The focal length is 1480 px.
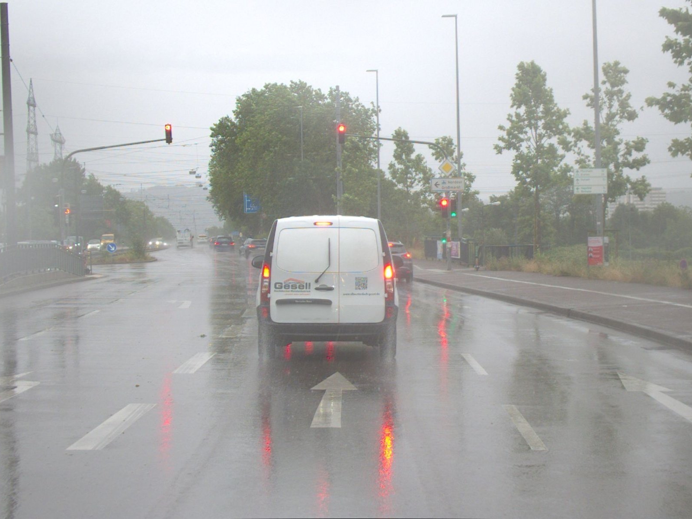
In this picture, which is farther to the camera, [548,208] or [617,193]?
[548,208]

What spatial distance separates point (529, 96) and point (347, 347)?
142 ft

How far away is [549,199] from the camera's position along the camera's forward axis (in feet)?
197

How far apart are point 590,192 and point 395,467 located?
1091 inches

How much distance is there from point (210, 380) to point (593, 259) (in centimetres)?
3133

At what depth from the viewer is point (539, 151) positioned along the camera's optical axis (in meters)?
59.6

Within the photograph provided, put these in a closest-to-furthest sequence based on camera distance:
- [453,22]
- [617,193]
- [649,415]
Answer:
1. [649,415]
2. [617,193]
3. [453,22]

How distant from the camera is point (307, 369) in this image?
57.3 ft

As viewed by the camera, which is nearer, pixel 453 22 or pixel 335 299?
pixel 335 299

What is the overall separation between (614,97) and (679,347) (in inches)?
1199

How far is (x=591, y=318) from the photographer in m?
26.9

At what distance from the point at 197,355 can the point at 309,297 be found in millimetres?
1514

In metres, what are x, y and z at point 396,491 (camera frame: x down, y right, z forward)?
(2.74, 0.60, 17.65)

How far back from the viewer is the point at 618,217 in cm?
4868

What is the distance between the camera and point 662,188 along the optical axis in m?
49.0

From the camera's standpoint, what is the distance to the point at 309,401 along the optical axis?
17.7m

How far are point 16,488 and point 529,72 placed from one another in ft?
175

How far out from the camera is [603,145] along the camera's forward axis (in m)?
49.5

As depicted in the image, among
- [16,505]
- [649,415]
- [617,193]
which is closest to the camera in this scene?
[16,505]

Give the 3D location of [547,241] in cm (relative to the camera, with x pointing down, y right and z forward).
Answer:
(-73, 816, 6000)

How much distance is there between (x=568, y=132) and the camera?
59.8m

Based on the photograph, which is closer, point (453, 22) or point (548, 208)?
point (548, 208)

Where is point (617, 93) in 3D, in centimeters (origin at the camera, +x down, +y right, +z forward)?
(-552, 911, 4958)
